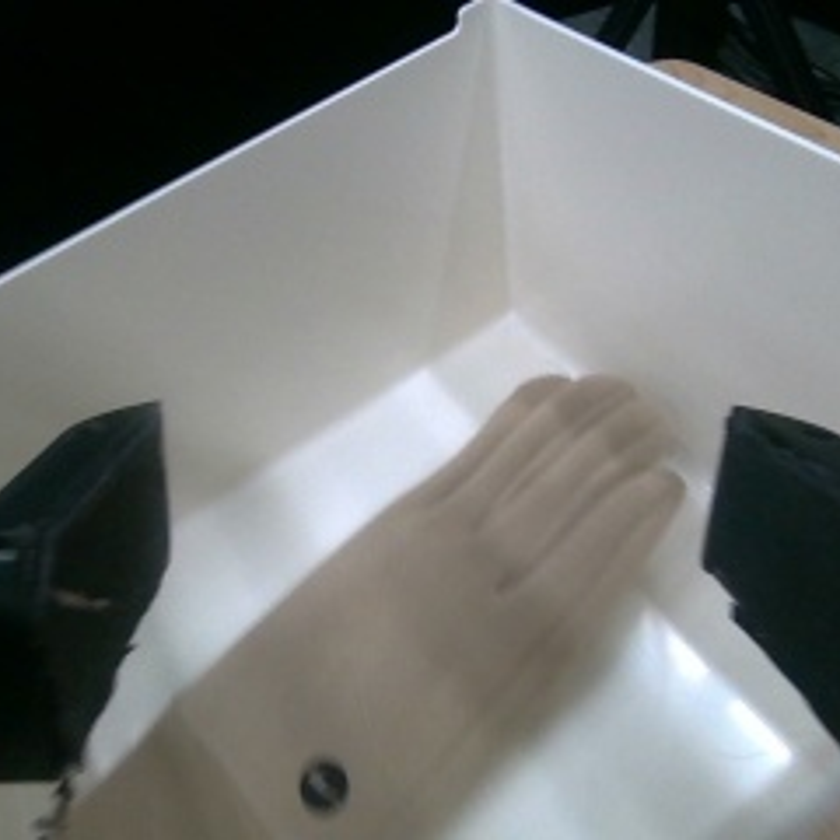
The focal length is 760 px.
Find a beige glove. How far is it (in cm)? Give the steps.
Pixel: (330, 733)
Endpoints: (317, 573), (489, 757)
Apparent size = √((489 − 317)² + (757 − 573)²) = 252 px
Actual size ≈ 7.8 cm
Depth = focal length × actual size ÷ apparent size = 760 × 7.8 ÷ 252 = 23.5 cm
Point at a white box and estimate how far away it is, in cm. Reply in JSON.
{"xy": [519, 215], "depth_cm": 30.0}
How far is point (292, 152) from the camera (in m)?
0.24
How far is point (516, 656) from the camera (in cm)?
23.1
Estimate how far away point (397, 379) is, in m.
0.34
